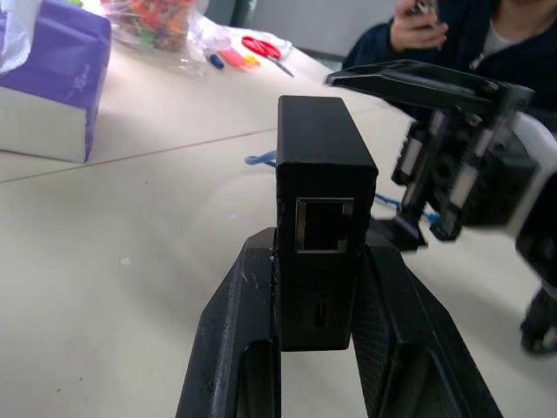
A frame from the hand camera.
The 3D distance between point (277, 313) and point (248, 54) comes to 57.8 cm.
The straight-line distance between point (133, 260) and point (213, 198) is 8.3 cm.
Seen from the camera, point (289, 43) lies at a depth of 71.7 cm.
The camera sees point (165, 75) at a depth of 38.2 cm.
Judging by eye, point (345, 341) is 8.8 cm from the camera.
